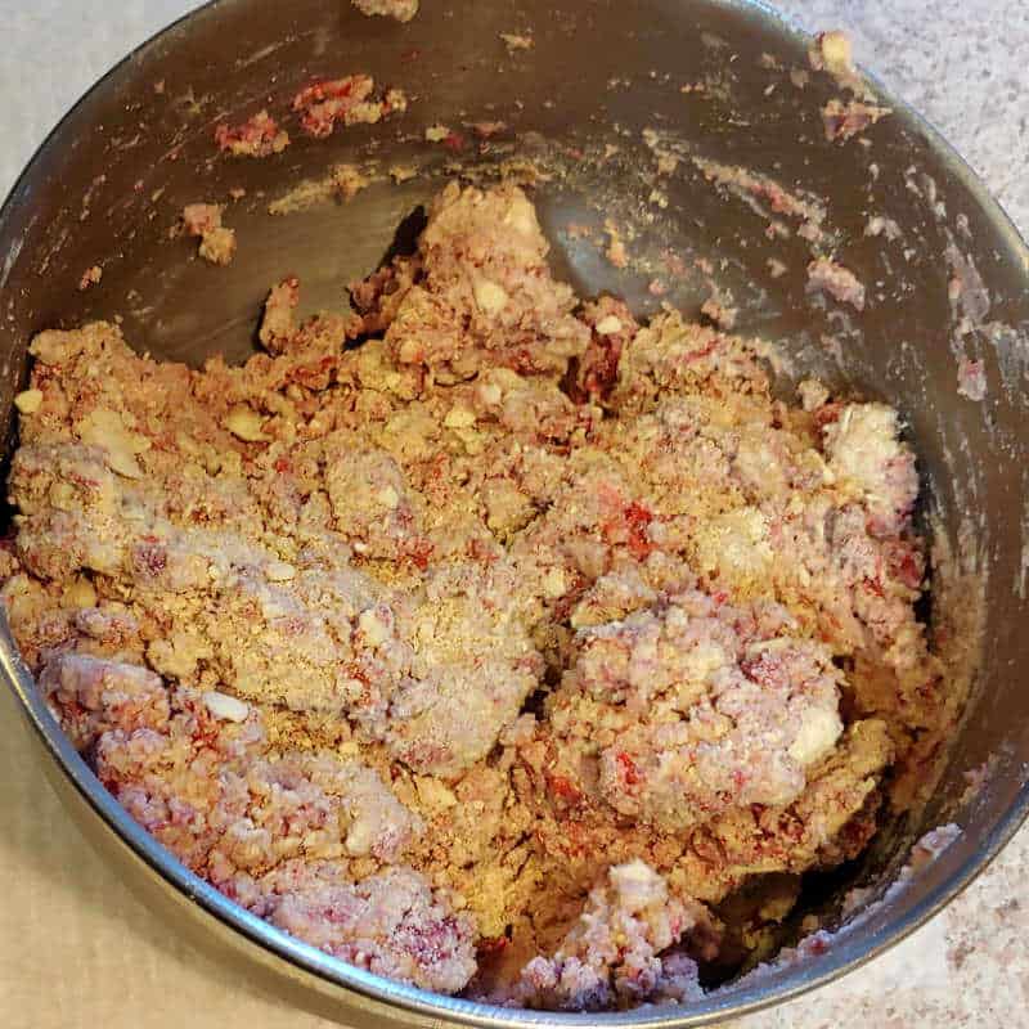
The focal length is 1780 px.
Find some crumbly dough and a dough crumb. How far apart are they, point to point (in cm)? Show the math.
Crumbly dough: at (210, 232), depth ~ 38.6 cm
Dough crumb: at (252, 136), depth ~ 37.8 cm
Gap in the image plane ~ 2.2 cm
Depth gap = 38.6 - 37.8 = 0.8 cm
Total distance = sqrt(gap in the image plane**2 + depth gap**2) = sqrt(2.2**2 + 0.8**2) = 2.3 cm
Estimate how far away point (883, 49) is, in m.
0.444
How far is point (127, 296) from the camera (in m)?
0.377
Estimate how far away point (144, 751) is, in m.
0.323
